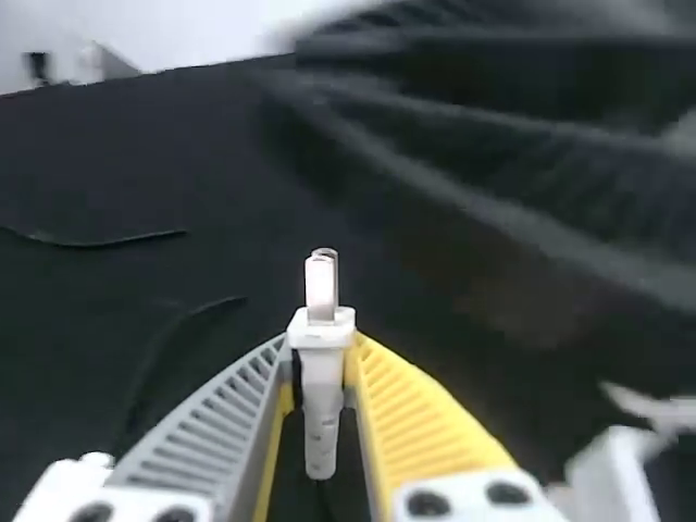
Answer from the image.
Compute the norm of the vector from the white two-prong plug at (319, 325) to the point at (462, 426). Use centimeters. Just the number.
4.2
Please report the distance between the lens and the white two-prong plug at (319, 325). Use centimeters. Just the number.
12.0
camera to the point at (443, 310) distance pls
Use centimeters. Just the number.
34.5
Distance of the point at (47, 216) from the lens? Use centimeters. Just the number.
34.1
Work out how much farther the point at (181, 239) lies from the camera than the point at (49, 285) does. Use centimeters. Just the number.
4.8
